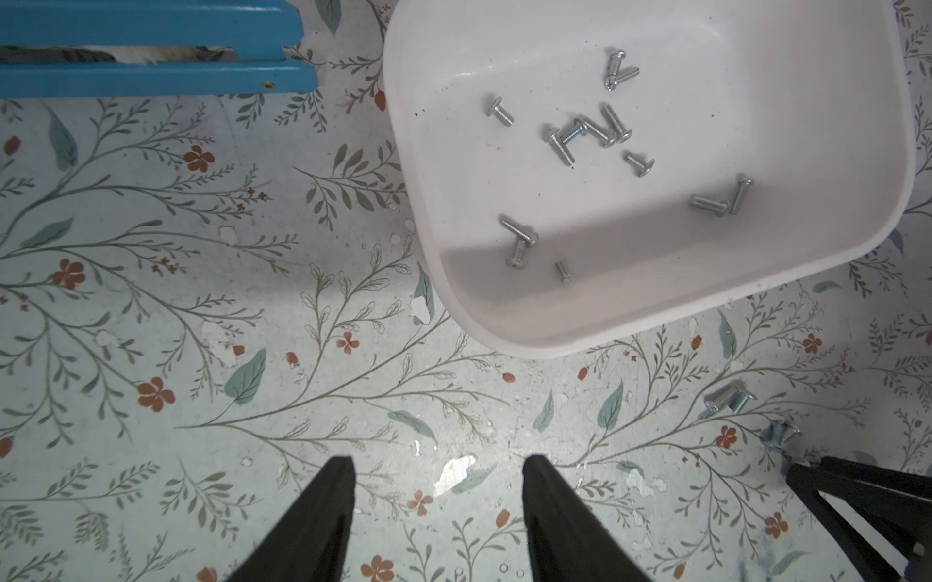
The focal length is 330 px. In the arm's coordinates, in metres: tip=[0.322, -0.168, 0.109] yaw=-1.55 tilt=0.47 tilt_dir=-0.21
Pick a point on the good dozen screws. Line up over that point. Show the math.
Good dozen screws: at (565, 141)
Where the gripper would land: (426, 374)
Error right in the picture ≈ 0.085 m
Error up in the picture ≈ 0.133 m
Picture right, in the arm's axes = (cos(yaw), sin(yaw)) = (cos(-1.55), sin(-1.55)) = (0.021, -1.000)
Picture up, in the arm's axes = (-sin(yaw), cos(yaw)) = (1.000, 0.021)
Move = error right × picture right + error up × picture up = 0.085 × (0.021, -1.000) + 0.133 × (1.000, 0.021) = (0.135, -0.082) m
Goal = tip + move = (0.322, -0.168) + (0.135, -0.082) = (0.457, -0.250) m
Distance to move = √(0.135² + (-0.082)²) = 0.158 m
Lined up already (within 0.02 m)? 0.158 ≥ 0.02, so no
